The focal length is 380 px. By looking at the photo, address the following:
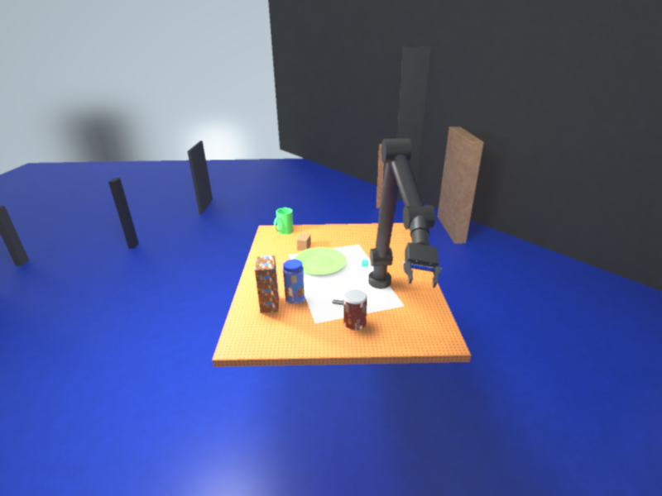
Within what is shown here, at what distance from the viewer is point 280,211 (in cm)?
179.9

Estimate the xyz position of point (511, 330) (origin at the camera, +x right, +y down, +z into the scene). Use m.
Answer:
(1.108, 0.505, 2.347)

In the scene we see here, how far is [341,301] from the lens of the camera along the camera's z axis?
1305 millimetres

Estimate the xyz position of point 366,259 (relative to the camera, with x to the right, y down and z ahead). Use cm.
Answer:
(14.4, 4.8, 153.0)

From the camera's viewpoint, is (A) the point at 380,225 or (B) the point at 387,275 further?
(B) the point at 387,275

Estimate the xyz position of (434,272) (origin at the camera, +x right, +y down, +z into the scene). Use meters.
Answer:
(0.250, 0.059, 0.920)

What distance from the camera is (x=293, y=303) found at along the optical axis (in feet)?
4.308

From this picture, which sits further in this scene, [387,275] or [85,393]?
[85,393]

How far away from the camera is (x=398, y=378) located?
202.9 cm

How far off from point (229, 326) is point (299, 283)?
26.3 centimetres

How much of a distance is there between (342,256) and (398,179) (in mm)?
581

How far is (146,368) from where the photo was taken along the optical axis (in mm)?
2114

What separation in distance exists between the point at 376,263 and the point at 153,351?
62.20 inches

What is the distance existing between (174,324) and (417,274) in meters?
1.685

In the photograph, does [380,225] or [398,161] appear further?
[380,225]

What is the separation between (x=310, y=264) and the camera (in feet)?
5.079

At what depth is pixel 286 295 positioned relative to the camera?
1309 millimetres

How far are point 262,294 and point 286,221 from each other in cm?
58.1

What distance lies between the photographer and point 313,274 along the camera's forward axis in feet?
4.788

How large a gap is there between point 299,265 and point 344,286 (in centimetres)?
23.2

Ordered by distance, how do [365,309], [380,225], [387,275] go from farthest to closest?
[387,275]
[380,225]
[365,309]

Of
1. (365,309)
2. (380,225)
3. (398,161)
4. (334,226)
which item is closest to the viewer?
(398,161)

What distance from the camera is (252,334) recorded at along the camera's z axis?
1.190 m
